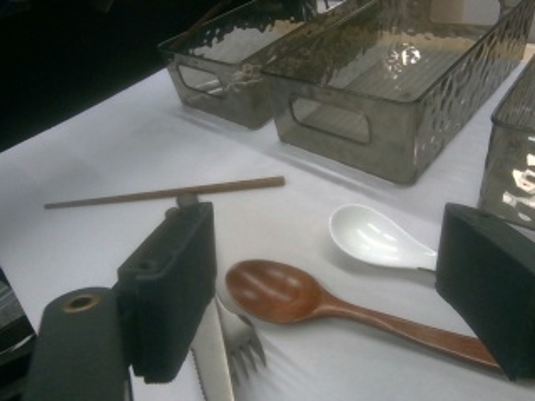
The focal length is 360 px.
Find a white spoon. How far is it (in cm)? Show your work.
Location: (375, 239)
Edges: (331, 214), (424, 270)
Size in pixels = √((424 - 331)² + (270 - 214)²) = 109 px
Real size ≈ 7.1 cm
Depth = focal length · real size / size in pixels = 360 · 7.1 / 109 = 23.4 cm
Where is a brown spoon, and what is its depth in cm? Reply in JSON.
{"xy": [333, 308], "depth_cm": 21.6}
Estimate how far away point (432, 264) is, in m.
0.225
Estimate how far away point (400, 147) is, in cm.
27.1
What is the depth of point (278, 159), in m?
0.355
